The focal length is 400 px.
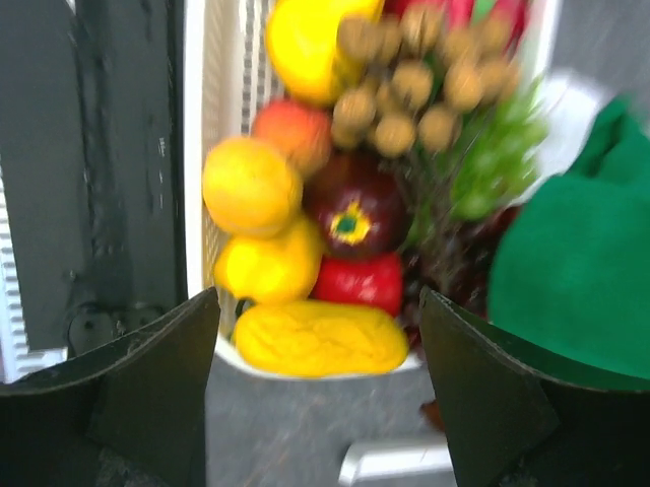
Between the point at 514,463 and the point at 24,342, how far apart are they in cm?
35.5

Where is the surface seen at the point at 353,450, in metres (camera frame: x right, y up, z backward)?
(0.033, -0.219, -0.418)

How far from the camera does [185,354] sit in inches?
4.35

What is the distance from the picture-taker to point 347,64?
9.02 inches

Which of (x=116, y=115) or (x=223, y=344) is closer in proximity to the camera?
(x=223, y=344)

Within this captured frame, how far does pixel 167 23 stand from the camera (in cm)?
28.2

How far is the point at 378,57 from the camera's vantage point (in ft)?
0.723

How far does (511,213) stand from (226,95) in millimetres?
223

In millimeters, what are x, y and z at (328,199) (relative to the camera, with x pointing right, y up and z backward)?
(3, 27, -234)

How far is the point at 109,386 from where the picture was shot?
72mm

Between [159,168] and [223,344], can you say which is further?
[159,168]

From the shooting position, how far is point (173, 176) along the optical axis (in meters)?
0.309

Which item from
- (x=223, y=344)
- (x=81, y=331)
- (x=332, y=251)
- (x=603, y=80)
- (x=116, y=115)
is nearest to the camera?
(x=332, y=251)

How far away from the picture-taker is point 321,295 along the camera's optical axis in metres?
0.298

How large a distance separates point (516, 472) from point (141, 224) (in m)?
0.301

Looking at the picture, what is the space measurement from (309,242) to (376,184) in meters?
0.077

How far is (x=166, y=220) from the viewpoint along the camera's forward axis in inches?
12.39

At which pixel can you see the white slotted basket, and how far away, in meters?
(194, 152), 0.227 meters
